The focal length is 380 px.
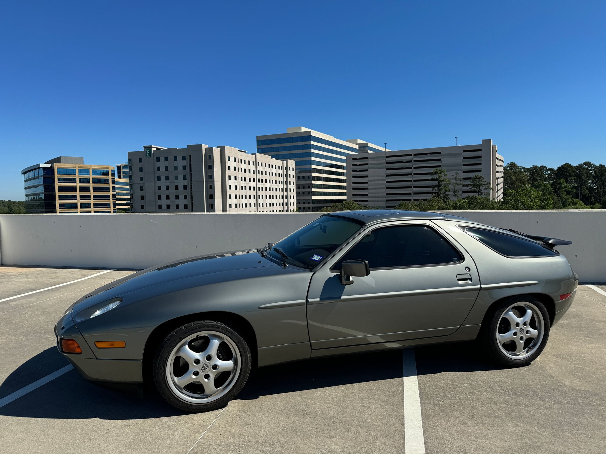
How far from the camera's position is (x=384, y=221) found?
345cm

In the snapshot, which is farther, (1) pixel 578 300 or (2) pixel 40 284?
(2) pixel 40 284

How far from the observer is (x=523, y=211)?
7188 millimetres

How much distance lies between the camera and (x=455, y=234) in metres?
3.50

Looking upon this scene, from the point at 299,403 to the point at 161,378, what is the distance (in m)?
1.04

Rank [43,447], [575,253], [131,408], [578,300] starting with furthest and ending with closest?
[575,253] → [578,300] → [131,408] → [43,447]

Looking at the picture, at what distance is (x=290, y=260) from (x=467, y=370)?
6.28 feet

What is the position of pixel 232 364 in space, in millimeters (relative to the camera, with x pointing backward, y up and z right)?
(-2828, -1017, -518)

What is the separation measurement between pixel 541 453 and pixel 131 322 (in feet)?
8.99

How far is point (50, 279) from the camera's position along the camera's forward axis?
7844 mm

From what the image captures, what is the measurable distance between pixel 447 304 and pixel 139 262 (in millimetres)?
7617

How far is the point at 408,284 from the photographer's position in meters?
3.17

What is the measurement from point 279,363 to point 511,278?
217 cm

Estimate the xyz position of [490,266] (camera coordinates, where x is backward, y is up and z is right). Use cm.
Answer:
(-342, -35, 168)

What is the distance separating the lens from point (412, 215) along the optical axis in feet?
11.9

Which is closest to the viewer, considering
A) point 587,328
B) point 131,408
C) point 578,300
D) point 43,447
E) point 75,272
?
point 43,447

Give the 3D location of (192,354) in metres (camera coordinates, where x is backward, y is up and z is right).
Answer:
(-2.75, -0.91, -0.79)

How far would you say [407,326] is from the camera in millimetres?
3193

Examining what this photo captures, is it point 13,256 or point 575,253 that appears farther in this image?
point 13,256

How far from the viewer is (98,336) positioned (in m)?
2.67

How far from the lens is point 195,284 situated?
2887mm

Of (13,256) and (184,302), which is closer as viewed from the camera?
(184,302)

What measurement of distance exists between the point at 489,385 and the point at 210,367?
230cm
